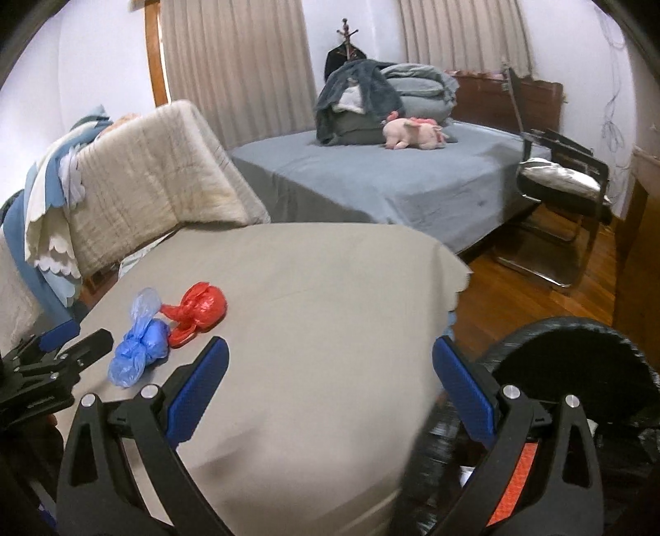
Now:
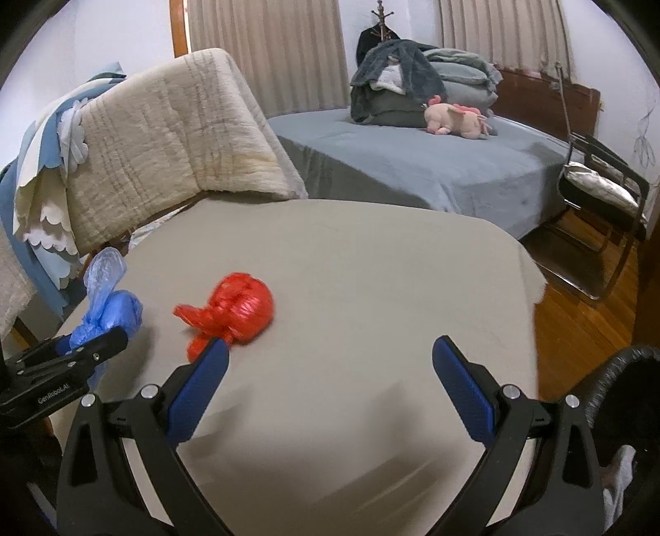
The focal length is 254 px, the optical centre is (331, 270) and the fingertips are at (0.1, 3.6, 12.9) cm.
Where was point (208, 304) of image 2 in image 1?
[181, 303]
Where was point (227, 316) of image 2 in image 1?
[192, 310]
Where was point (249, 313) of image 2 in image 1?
[206, 308]
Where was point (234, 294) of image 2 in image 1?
[197, 295]
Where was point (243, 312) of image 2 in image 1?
[203, 307]
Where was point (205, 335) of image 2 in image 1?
[180, 326]
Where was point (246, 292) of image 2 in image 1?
[205, 294]
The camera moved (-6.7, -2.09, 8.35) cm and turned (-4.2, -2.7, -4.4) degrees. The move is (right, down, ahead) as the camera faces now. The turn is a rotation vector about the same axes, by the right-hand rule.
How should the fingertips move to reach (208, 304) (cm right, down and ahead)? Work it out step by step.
Match in image 1: (181, 303)
Lens distortion: significant, but it mostly cancels in the depth
Corrected for the turn = (181, 303) rotated by (4.2, 2.7, 4.4) degrees = (196, 273)
Disparity in y = 273 - 304 = -31 px
Pixels from centre = 273 - 270 = 3 px
Depth = (focal length * move down - pixels from centre * move ahead) / disparity = (254 * (-2.09) - 3 * 8.35) / (-31) = (-530.86 - 25.05) / (-31) = -555.91 / (-31) = 17.9 cm
Right of the camera ~ -9.5 cm
Down from the camera ~ 2.6 cm
From the fingertips = (right, down, depth) - fingertips = (-9.5, 2.6, 17.9) - (0.1, 3.6, 12.9) = (-9.6, -1.0, 5.0) cm
Would closing now pinch that exact spot? no
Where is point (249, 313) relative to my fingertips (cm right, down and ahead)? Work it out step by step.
Match in image 1: (206, 308)
Lens distortion: small
Corrected for the turn = (206, 308) rotated by (4.2, 2.7, 4.4) degrees = (220, 280)
Disparity in y = 280 - 313 = -33 px
Pixels from centre = 280 - 270 = 10 px
Depth = (focal length * move down - pixels from centre * move ahead) / disparity = (254 * (-2.09) - 10 * 8.35) / (-33) = (-530.86 - 83.5) / (-33) = -614.36 / (-33) = 18.6 cm
Right of the camera ~ -6.3 cm
Down from the camera ~ 3.3 cm
From the fingertips = (right, down, depth) - fingertips = (-6.3, 3.3, 18.6) - (0.1, 3.6, 12.9) = (-6.4, -0.3, 5.7) cm
Would closing now pinch that exact spot? no
